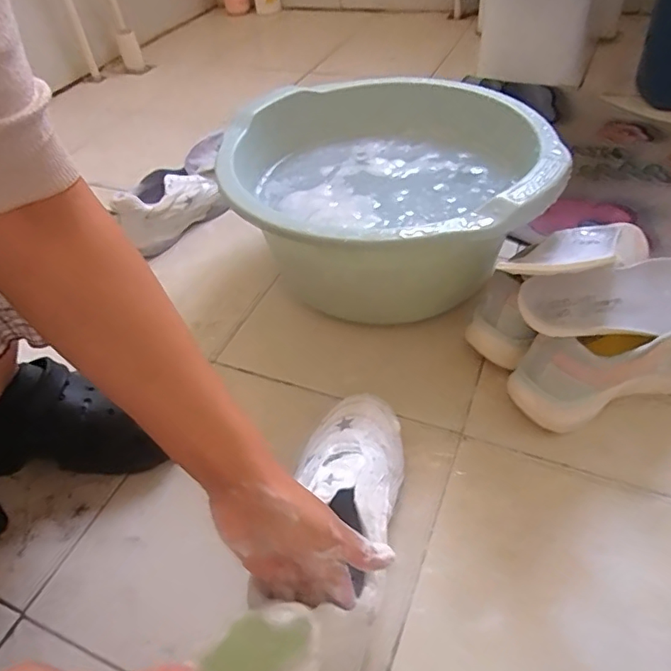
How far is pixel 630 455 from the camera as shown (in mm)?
513

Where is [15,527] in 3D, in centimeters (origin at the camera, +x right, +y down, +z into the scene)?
(-30.5, 18.2, 51.4)

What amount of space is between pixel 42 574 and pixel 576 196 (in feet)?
2.680

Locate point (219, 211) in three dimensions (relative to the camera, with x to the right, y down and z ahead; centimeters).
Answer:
(-18.7, -20.0, 85.6)

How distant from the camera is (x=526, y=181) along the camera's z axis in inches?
20.64

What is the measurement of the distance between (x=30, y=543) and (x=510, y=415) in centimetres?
48.0

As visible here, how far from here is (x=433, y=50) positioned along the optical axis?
1.571m

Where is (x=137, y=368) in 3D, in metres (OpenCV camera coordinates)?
(-0.120, 0.020, 0.324)

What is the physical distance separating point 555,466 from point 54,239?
462mm

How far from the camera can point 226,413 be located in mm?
343

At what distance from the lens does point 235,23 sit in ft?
5.719

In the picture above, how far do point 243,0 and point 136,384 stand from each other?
179.1cm

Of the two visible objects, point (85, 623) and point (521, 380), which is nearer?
point (85, 623)

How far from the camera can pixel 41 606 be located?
459 millimetres

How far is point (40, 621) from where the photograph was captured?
1.480 ft

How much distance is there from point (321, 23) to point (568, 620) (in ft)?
5.832

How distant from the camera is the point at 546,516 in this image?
48.3cm

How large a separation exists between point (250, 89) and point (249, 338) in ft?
4.483

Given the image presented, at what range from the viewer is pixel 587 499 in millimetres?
491

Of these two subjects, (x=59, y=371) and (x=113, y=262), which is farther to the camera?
(x=59, y=371)

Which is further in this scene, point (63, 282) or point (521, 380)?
point (521, 380)

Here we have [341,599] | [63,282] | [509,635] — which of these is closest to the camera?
[63,282]

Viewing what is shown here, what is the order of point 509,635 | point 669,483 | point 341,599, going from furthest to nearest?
point 669,483
point 509,635
point 341,599
